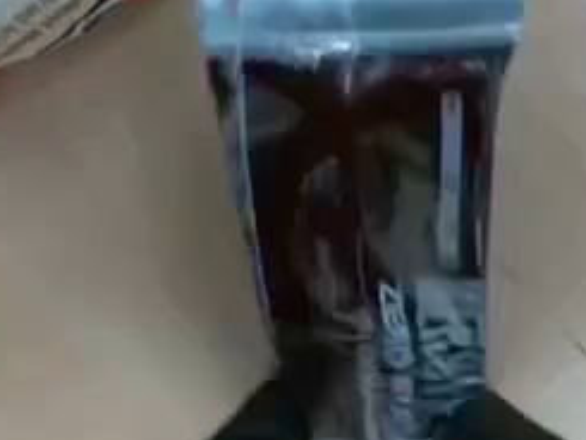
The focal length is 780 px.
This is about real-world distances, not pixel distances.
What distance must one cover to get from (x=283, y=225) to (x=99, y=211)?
1.9cm

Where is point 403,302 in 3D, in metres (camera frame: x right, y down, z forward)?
(0.012, 0.009, 0.085)

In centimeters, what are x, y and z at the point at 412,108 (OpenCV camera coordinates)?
(1.2, -1.1, 7.7)

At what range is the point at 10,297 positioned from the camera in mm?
81

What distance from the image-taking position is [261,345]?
0.087 meters

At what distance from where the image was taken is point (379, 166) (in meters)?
0.079

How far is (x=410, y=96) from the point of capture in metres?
0.076

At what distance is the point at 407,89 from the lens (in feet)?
0.250

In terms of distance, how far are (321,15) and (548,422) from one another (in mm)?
51

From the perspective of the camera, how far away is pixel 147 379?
0.269 ft

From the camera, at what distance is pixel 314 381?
0.087m

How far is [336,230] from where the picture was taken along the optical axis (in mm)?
82

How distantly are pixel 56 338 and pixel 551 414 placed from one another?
0.181 feet

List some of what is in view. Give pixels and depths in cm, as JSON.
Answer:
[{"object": "dark brown wrapped candy bar", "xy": [367, 225], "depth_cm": 8.1}]

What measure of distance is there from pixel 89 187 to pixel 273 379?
29 millimetres
